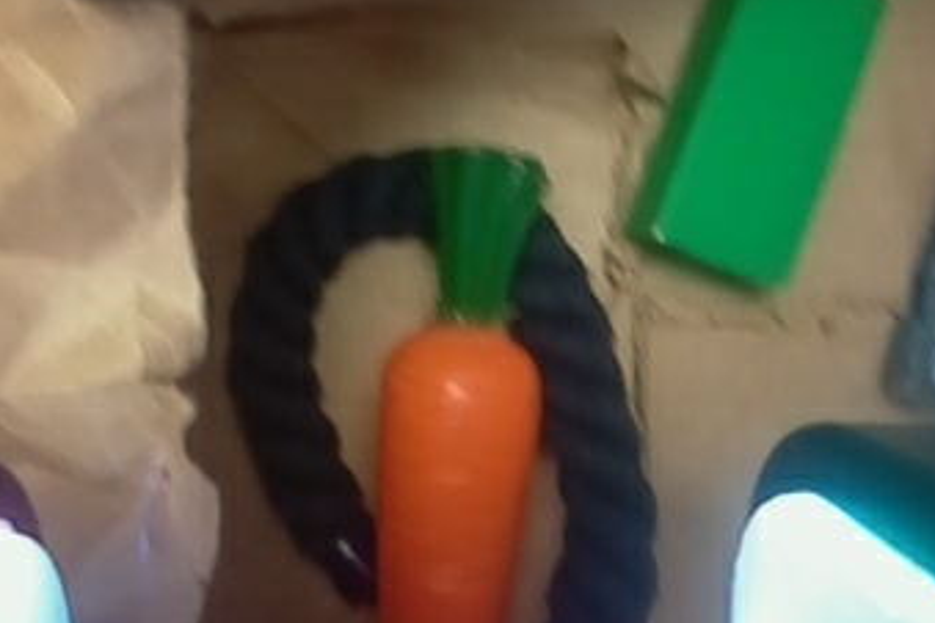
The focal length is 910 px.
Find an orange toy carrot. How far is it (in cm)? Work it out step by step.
Position in the image: (456, 478)
Opposite edges: (380, 494), (529, 503)
Size in pixels = √((529 - 380)² + (503 - 494)²) = 149 px
Physical size ≈ 2.6 cm
Depth = focal length × physical size / size in pixels = 910 × 2.6 / 149 = 15.9 cm
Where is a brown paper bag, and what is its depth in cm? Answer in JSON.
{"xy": [62, 241], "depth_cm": 8.5}
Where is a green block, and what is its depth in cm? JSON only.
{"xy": [762, 106], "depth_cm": 16.5}
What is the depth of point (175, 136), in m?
0.085
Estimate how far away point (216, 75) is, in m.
0.193
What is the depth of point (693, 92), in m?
0.169
